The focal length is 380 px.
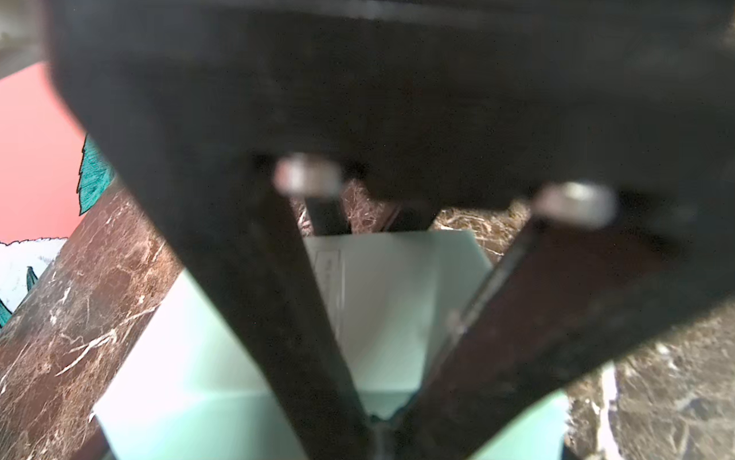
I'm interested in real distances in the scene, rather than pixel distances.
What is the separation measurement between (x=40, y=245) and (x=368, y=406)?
640mm

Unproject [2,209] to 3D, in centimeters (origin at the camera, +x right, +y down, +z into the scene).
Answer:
(-48.7, -2.4, 45.8)

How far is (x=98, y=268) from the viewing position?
0.44 meters

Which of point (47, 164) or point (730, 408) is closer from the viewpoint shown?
point (730, 408)

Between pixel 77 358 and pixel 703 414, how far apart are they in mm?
486

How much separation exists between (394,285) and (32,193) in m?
0.62

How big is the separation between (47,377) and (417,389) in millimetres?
486

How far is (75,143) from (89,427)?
15.05 inches

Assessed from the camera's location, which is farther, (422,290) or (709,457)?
(709,457)

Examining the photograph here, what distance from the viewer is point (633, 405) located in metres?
0.22

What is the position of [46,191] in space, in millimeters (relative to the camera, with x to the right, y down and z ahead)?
(-459, -50, 496)

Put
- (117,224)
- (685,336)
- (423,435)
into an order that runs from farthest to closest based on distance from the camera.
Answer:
(117,224) → (685,336) → (423,435)

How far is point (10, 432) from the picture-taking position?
1.210ft

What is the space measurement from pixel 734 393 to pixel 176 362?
24.6 cm

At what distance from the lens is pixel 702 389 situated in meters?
0.21

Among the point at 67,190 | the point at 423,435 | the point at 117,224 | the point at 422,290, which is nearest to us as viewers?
the point at 423,435

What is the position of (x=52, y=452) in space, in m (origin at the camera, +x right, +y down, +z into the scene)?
(-0.284, 0.187, 0.338)

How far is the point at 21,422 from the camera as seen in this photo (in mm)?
370

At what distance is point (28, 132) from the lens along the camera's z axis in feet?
1.52

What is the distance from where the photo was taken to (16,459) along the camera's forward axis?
350 millimetres

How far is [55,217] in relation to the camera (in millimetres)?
513

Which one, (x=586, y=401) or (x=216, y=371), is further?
(x=586, y=401)

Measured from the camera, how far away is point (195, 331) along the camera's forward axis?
79 millimetres
